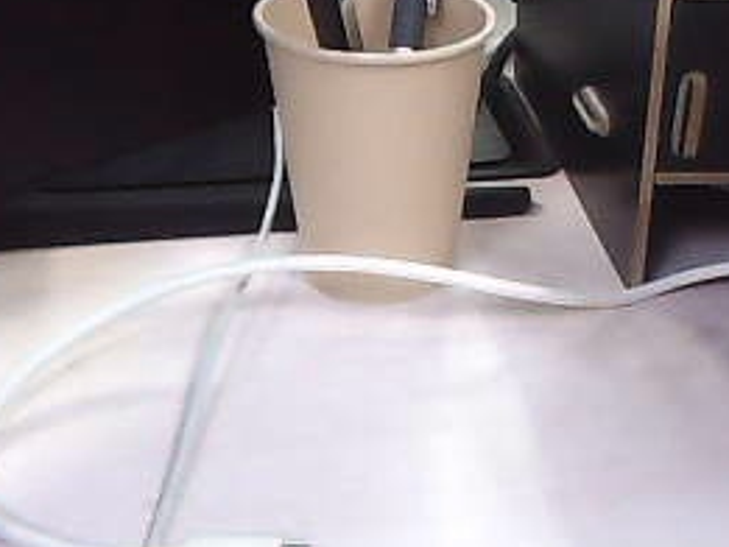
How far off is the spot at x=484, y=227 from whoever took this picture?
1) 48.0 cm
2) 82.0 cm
1
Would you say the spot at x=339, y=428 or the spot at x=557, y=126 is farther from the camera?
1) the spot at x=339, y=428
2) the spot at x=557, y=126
2
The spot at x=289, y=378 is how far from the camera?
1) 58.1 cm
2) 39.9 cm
2
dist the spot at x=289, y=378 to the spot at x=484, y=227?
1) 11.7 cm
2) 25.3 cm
1
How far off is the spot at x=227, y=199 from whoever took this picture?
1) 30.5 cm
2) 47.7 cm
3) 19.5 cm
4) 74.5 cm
2
